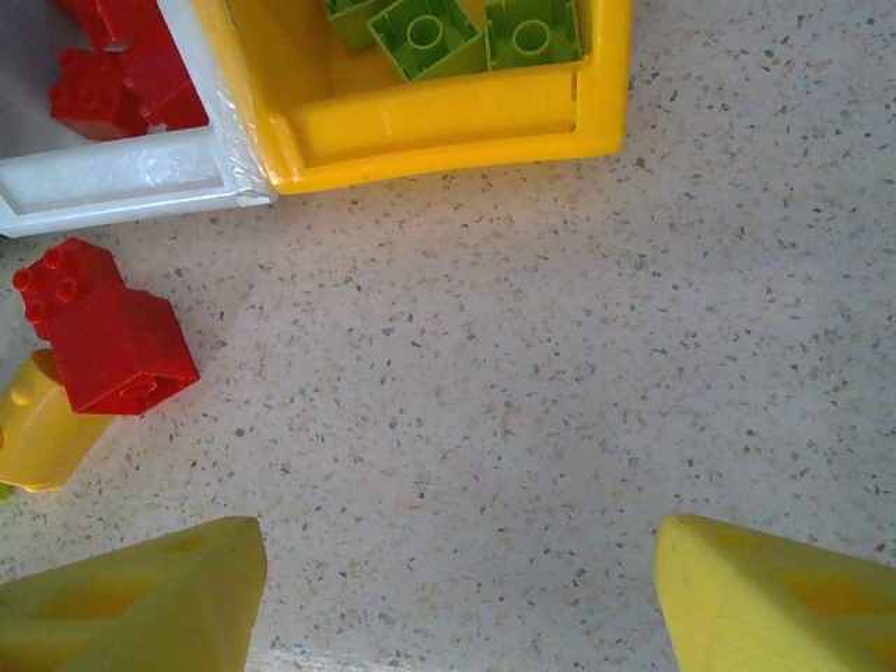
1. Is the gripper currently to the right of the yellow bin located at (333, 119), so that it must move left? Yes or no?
Yes
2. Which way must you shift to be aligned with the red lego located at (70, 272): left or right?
Left
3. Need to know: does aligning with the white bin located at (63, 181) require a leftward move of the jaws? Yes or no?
Yes
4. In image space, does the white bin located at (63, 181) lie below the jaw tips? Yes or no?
No
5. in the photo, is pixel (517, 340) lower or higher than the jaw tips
Higher
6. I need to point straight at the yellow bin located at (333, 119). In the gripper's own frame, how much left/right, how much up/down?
3.9 cm left / 5.9 cm up
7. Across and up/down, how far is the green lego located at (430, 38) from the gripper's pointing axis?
0.9 cm left / 8.4 cm up
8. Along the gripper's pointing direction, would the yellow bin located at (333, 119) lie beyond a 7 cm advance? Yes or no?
Yes
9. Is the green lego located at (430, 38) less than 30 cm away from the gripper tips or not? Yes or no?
Yes
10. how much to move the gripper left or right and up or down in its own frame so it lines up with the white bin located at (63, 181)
14.4 cm left / 3.7 cm up
